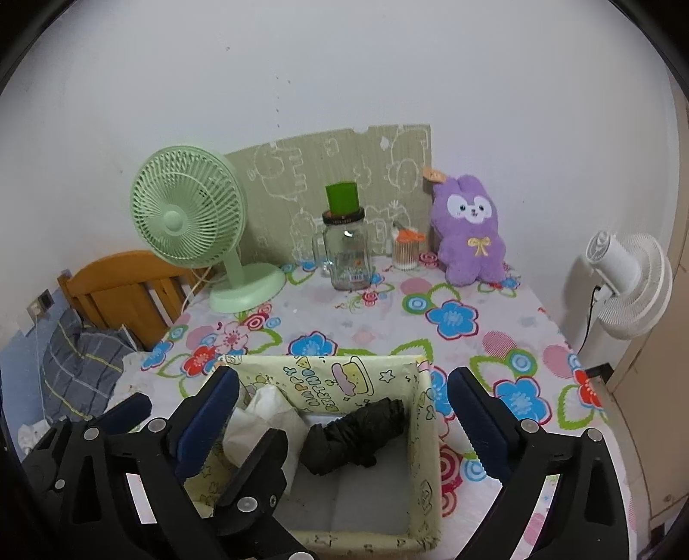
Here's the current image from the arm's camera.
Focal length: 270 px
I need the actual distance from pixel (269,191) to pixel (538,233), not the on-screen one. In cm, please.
64.9 centimetres
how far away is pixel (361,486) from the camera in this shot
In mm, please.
Depth: 196 millimetres.
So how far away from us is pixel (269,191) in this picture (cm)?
About 52.8 centimetres from the camera.
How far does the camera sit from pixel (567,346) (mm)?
Roughly 280 millimetres.
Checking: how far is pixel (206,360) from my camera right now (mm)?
Approximately 372 millimetres.
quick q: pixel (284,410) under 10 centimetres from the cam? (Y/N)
N
